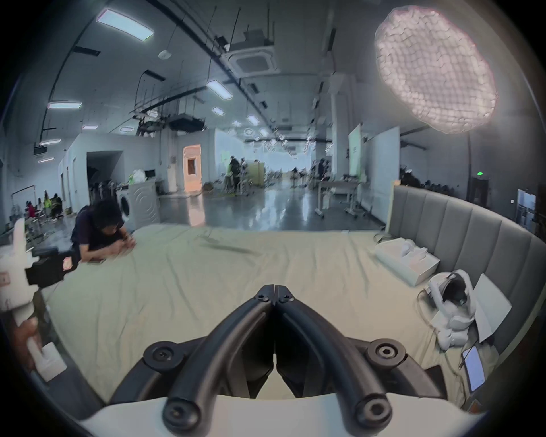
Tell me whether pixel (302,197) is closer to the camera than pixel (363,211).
no
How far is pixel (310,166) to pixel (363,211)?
13.2 ft
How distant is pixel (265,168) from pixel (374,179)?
15.9 ft
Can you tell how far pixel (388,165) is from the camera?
7.7 ft
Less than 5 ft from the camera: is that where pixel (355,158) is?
no
